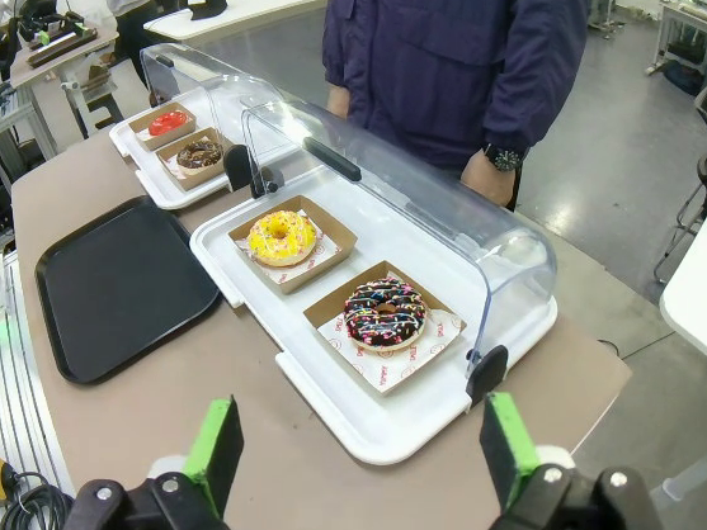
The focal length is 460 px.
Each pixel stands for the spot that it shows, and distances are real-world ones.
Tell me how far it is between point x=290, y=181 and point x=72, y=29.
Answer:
187.0 centimeters
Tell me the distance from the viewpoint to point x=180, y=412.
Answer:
48.2 centimeters
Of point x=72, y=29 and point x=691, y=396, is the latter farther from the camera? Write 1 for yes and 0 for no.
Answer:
0
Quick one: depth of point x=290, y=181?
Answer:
72.1 centimeters
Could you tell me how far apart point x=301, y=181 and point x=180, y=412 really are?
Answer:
40.8 centimeters
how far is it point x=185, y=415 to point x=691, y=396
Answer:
150.6 centimeters
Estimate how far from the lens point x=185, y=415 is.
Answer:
48.0 centimeters
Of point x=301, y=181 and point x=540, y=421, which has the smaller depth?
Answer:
point x=540, y=421
